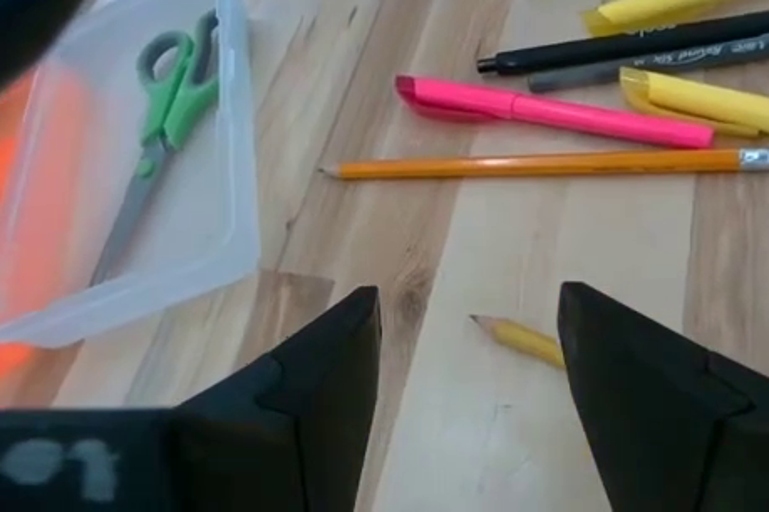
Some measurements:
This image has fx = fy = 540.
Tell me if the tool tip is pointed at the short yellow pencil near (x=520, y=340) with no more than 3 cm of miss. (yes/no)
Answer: no
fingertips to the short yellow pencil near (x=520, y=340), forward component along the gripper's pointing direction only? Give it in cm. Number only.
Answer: 6.3
